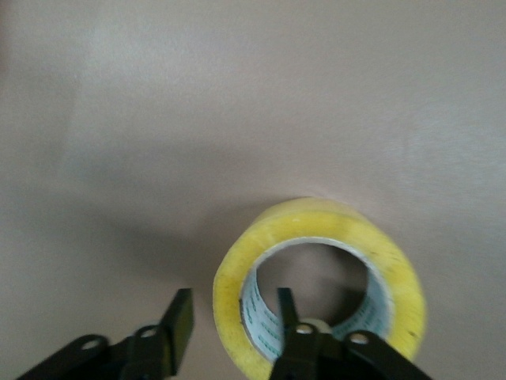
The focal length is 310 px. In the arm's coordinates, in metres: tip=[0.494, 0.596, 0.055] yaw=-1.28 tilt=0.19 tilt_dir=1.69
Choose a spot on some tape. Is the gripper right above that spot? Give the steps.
Tape: at (390, 312)
Going straight down, the gripper lands at: (235, 300)
Offset right in the picture ~ 0.081 m
Offset up in the picture ~ -0.001 m
Picture right, in the arm's axes = (cos(yaw), sin(yaw)) = (cos(-1.28), sin(-1.28)) = (0.287, -0.958)
Picture up, in the arm's axes = (-sin(yaw), cos(yaw)) = (0.958, 0.287)
Move = offset right * picture right + offset up * picture up = 0.081 * (0.287, -0.958) + (-0.001) * (0.958, 0.287) = (0.022, -0.078) m
Target = tip + move = (0.494, 0.596) + (0.022, -0.078) = (0.516, 0.518) m
Length of the move = sqrt(0.022**2 + (-0.078)**2) = 0.081 m
Lined up (within 0.02 m)? 0.081 >= 0.02, so no
